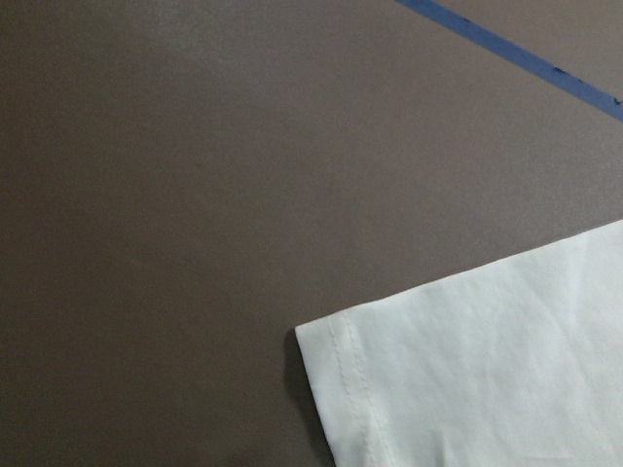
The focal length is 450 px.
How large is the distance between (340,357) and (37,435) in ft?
0.34

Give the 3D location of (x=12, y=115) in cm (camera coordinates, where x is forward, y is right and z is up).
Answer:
(17.6, -11.7, 4.7)

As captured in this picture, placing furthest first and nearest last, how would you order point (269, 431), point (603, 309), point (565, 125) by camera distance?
point (565, 125), point (603, 309), point (269, 431)

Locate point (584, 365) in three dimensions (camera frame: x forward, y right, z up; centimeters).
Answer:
(16.7, 10.1, -4.8)

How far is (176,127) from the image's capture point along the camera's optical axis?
7.09 inches

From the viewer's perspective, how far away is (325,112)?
0.616 feet

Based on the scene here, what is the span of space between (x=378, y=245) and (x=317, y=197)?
3.0 centimetres

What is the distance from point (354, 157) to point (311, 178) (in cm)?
2.0

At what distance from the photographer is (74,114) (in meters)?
0.18

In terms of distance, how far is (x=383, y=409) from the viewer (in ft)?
0.51

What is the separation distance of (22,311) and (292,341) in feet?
0.31

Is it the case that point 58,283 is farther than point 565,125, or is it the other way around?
point 565,125

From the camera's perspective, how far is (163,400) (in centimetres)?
15.2

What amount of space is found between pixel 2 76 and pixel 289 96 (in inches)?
4.53

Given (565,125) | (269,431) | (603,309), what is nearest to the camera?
(269,431)

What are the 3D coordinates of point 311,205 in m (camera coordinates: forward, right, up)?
(0.176, 0.000, 0.012)

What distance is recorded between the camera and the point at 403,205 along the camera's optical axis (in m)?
0.18

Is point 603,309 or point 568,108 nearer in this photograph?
point 603,309

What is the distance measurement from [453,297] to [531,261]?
0.04 metres

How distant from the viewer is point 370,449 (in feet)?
0.50

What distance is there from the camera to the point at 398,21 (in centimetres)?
20.4

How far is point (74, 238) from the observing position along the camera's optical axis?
165 millimetres
